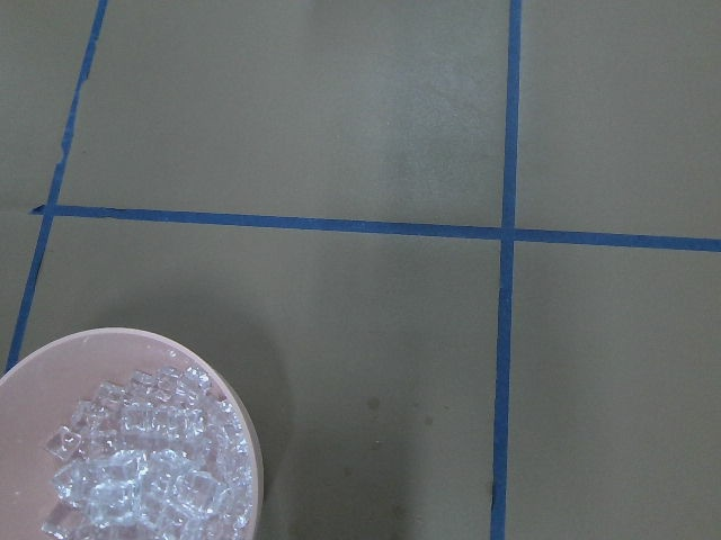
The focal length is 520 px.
How far from the camera would you say the spot at pixel (435,300) is? Report lengths in m. Format: JSON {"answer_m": 0.415}
Which is closest to the camera between the spot at pixel (566,286) and the spot at pixel (474,37)? Format: JSON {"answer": "spot at pixel (566,286)"}
The spot at pixel (201,251) is how far from the camera? Report lengths in m. Format: JSON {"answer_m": 0.447}
distance camera the spot at pixel (350,505)
Report lengths in m. Format: JSON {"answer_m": 0.385}
Report the depth value at the spot at pixel (685,109). Report lengths in m. Format: JSON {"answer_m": 0.431}
From where this photo was taken, how far away is the spot at pixel (560,165)? Report lengths in m. Format: JSON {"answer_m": 0.431}
how far apart the spot at pixel (560,165) and the spot at pixel (474,37)
Report lengths in m. Format: JSON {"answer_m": 0.143}
